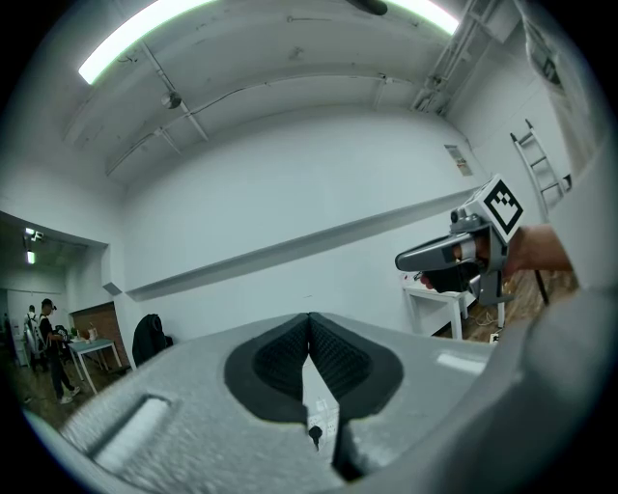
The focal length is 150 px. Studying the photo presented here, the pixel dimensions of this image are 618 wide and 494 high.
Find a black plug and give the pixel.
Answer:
(315,432)

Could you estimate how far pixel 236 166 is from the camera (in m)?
1.310

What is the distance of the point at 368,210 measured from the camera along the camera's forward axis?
47.61 inches

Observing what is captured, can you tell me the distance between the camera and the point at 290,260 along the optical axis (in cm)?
129.7

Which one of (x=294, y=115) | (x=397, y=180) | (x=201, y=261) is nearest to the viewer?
(x=201, y=261)

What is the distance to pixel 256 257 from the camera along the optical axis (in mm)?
1308

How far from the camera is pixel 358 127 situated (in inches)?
54.95

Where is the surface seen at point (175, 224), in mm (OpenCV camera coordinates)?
(-1403, -208, 1214)

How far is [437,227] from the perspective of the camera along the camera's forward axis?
52.29 inches

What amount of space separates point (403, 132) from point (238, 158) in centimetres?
202.9

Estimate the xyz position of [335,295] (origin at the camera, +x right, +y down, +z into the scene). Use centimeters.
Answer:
(24.2, 45.8, 122.9)

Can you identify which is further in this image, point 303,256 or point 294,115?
point 294,115

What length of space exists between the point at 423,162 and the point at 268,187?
178.3 centimetres

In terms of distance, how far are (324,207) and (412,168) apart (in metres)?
1.149

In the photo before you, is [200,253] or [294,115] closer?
[200,253]

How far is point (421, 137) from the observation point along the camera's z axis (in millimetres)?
1398

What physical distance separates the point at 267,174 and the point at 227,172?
45.6 centimetres

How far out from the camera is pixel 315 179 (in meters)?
1.266
